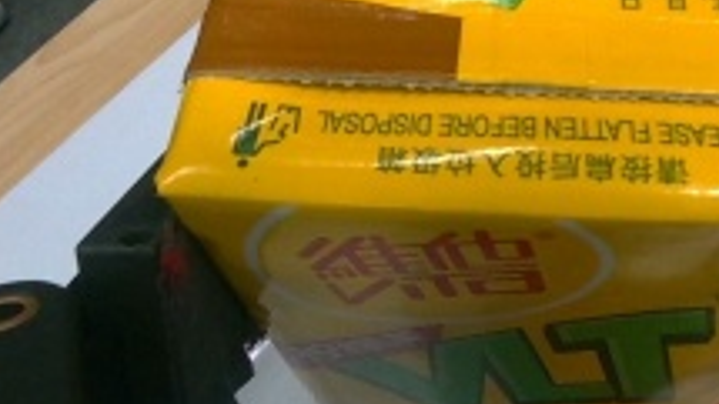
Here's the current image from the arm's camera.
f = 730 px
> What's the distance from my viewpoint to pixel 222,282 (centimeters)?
Around 8.5 cm
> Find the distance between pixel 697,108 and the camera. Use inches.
Around 2.6 in
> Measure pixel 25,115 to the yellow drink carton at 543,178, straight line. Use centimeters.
Around 37.1 cm
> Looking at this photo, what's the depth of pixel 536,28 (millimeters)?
Around 72 mm
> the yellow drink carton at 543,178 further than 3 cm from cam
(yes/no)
Yes
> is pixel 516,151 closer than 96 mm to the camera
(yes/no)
Yes
